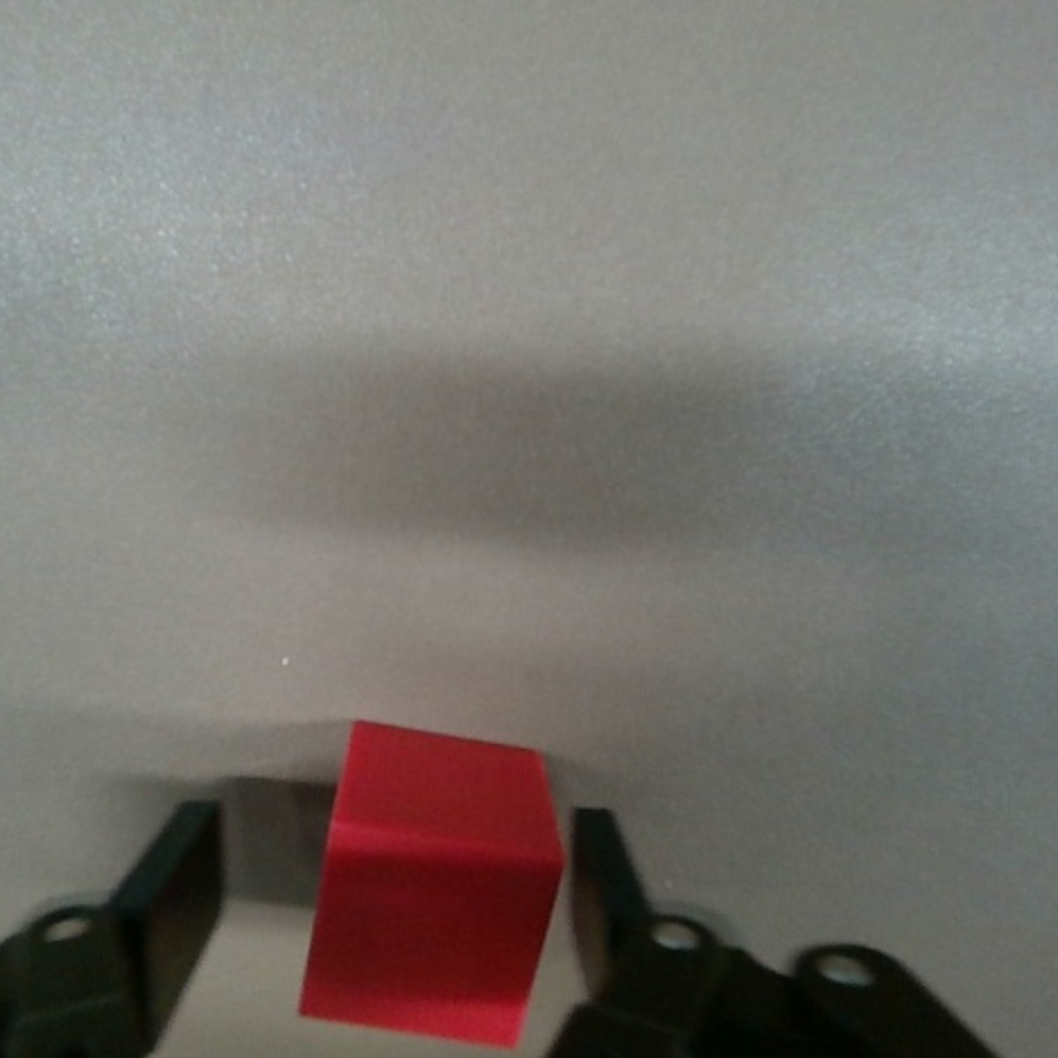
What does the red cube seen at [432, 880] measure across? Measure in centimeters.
Probably around 3.5 centimeters.
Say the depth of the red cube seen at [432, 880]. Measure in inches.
About 5.1 inches from the camera.
